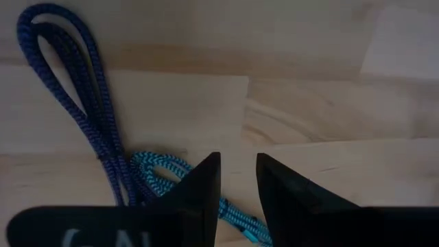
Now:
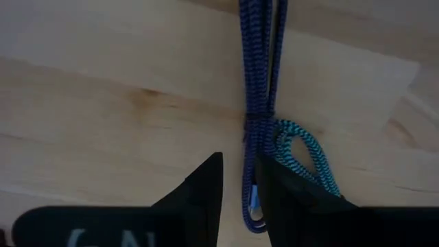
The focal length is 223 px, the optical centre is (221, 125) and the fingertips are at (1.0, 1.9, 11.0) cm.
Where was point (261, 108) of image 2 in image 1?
[105, 149]
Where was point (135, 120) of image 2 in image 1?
out of view
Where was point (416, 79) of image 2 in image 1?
[251, 89]
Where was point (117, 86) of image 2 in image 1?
out of view
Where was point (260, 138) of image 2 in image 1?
[117, 176]
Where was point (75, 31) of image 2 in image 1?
out of view
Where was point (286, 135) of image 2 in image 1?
[144, 166]
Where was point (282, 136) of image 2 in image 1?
[141, 167]
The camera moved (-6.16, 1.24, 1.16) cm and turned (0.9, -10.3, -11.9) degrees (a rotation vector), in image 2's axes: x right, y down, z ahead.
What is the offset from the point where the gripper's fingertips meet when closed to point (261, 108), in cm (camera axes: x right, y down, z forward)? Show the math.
In image 1: (105, 149)
Lens distortion: small
With the camera's turn undone = (105, 149) rotated by (-0.9, 10.3, 11.9) degrees = (149, 132)
Shift in x = 149 - 261 = -112 px
Pixels from centre = 149 - 221 = -72 px
Depth = (focal length * move right - pixels from centre * move ahead) / shift = (223 * (-6.16) - (-72) * 1.16) / (-112) = (-1373.68 - (-83.52)) / (-112) = -1290.16 / (-112) = 11.5 cm
Right of the camera = (x - centre x) * depth / focal length = (261 - 221) * 11.5 / 223 = 2.1 cm
Down from the camera = (y - centre y) * depth / focal length = (108 - 125) * 11.5 / 223 = -0.9 cm
Offset = (right, down, depth) - fingertips = (2.1, -0.9, 11.5) - (1.0, 1.9, 11.0) = (1.1, -2.8, 0.5) cm
Between the fingers? no
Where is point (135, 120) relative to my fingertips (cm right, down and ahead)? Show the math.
In image 1: out of view, so can't triangulate
Depth ~ 13.4 cm
Right of the camera = (x - centre x) * depth / focal length = (135 - 221) * 13.4 / 223 = -5.2 cm
Down from the camera = (y - centre y) * depth / focal length = (120 - 125) * 13.4 / 223 = -0.3 cm
Offset = (right, down, depth) - fingertips = (-5.2, -0.3, 13.4) - (1.0, 1.9, 11.0) = (-6.2, -2.2, 2.4) cm
Between the fingers? no
